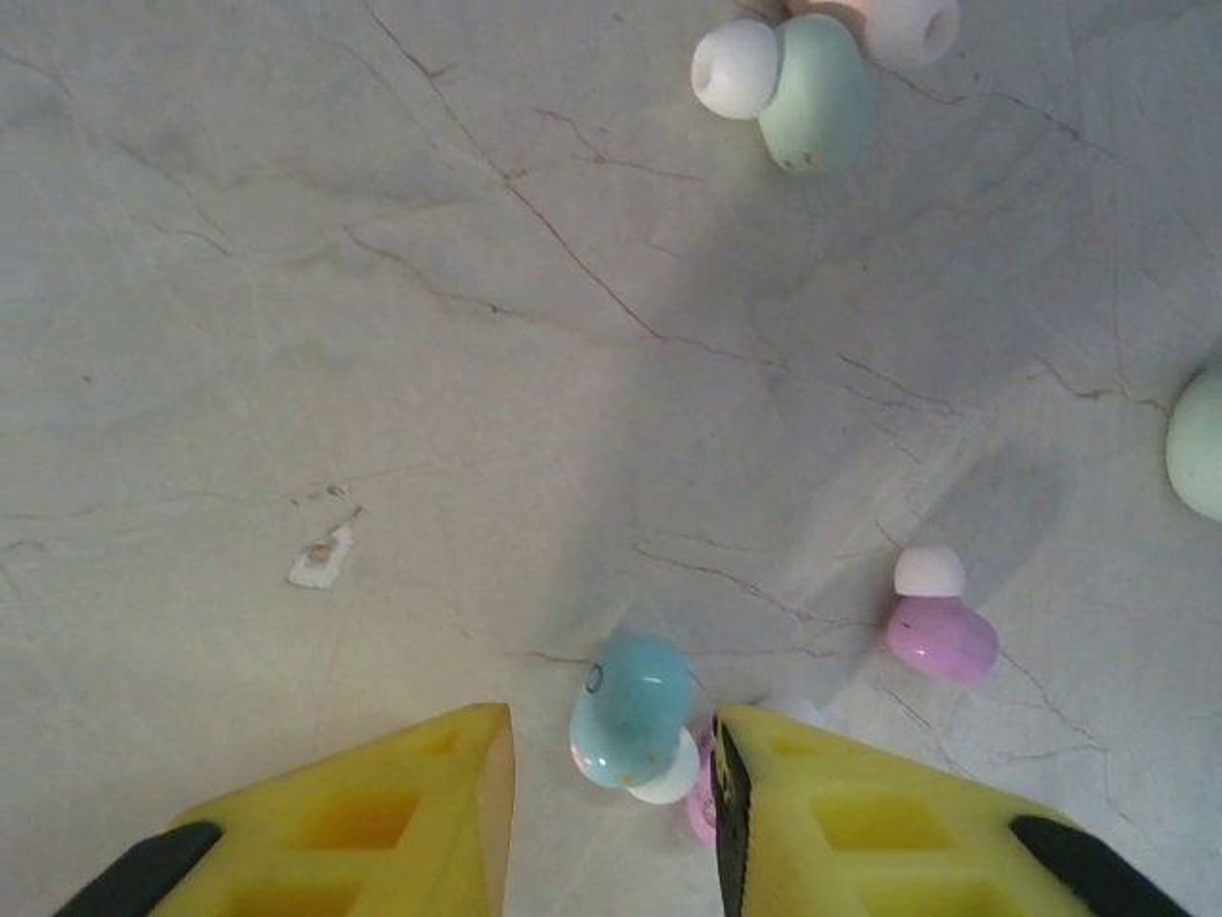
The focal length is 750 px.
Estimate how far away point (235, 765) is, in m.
0.090
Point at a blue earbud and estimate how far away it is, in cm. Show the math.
Pixel: (631, 705)
Edges: (610, 786), (650, 634)
Size in the image = √((650 - 610)² + (786 - 634)²) = 157 px
Real size ≈ 2.1 cm
Distance from the camera = focal length × real size / size in the image = 750 × 2.1 / 157 = 10.0 cm
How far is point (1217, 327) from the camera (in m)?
0.183
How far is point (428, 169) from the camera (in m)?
0.092
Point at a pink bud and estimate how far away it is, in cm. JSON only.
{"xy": [697, 805], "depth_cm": 12.0}
